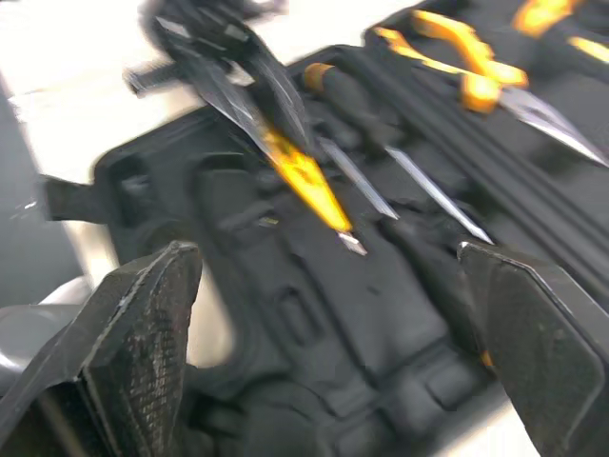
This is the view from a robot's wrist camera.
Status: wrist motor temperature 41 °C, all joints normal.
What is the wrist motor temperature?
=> The wrist motor temperature is 41 °C.
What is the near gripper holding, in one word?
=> Nothing
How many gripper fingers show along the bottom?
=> Two fingers
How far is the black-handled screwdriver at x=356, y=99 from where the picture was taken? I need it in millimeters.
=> 234
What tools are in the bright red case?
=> The case is black, not red, and it holds tools such as screwdrivers and pliers.
